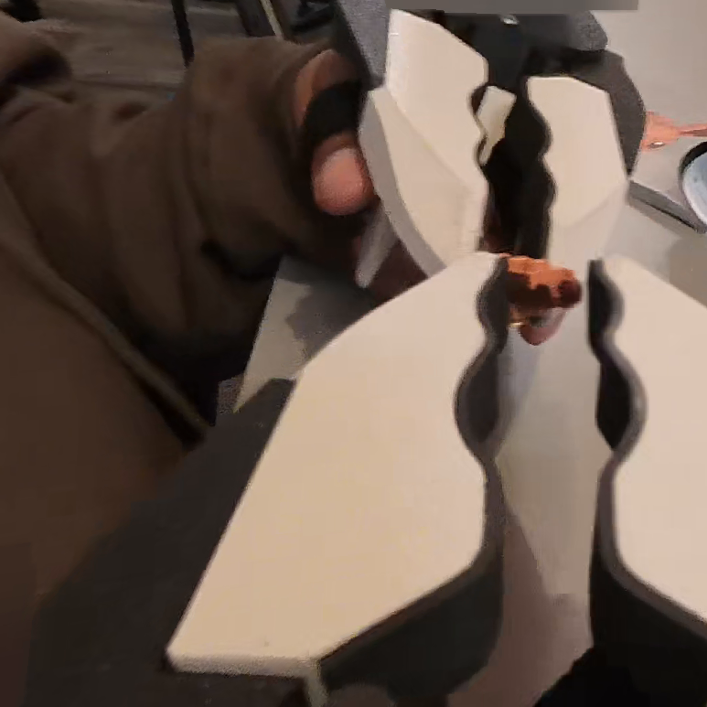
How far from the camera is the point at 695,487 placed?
0.075 meters

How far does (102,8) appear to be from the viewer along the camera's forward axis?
271.9 cm

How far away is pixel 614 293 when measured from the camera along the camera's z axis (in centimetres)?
10.7

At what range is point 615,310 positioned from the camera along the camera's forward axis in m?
0.104

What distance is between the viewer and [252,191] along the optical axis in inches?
11.71

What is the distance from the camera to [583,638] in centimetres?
19.6

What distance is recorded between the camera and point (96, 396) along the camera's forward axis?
0.275 m
